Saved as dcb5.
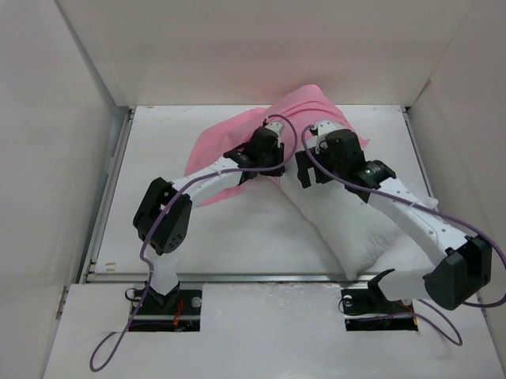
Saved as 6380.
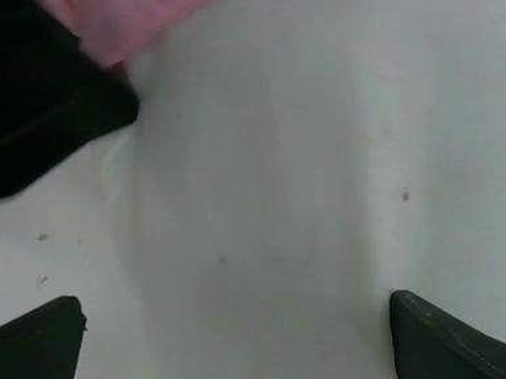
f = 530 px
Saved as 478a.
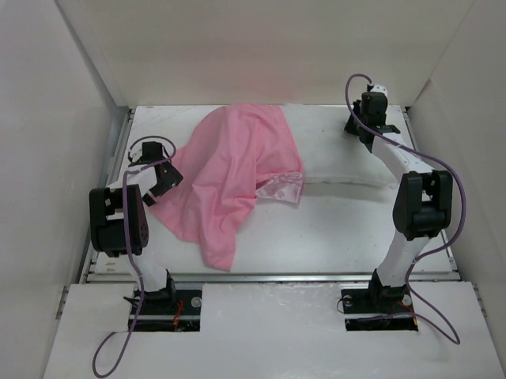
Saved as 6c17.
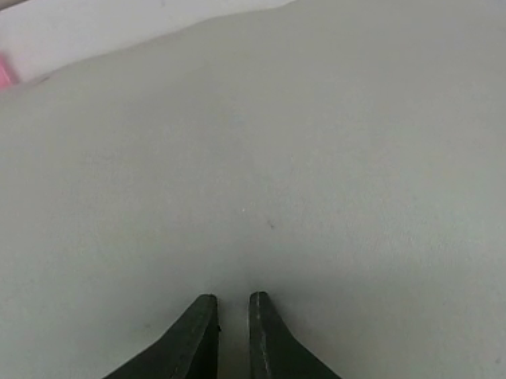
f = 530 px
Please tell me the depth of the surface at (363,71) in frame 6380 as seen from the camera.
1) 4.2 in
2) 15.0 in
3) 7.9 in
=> 3
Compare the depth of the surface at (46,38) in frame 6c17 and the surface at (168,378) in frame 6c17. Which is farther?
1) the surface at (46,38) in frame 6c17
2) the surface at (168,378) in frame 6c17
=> 1
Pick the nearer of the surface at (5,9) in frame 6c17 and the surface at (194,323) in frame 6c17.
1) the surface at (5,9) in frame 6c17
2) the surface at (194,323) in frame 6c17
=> 2
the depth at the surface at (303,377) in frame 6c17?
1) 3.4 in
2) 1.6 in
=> 1
